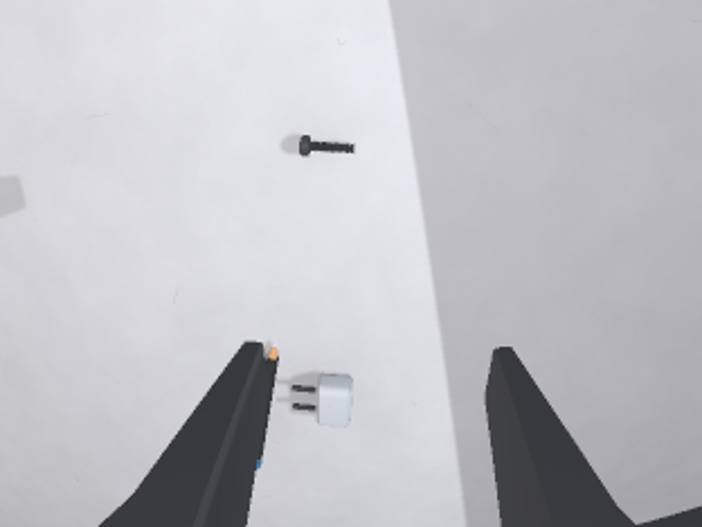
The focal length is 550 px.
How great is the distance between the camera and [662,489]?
462mm

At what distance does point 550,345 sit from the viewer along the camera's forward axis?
14.36 inches

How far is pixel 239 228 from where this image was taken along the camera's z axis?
331mm

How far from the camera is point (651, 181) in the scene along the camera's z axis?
29.6 cm

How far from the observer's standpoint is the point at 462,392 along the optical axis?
0.392 m

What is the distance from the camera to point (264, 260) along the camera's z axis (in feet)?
1.121

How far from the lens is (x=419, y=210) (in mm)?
317

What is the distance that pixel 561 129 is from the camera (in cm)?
28.4

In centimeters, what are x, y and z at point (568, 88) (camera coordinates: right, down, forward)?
(11.9, -9.3, 27.2)
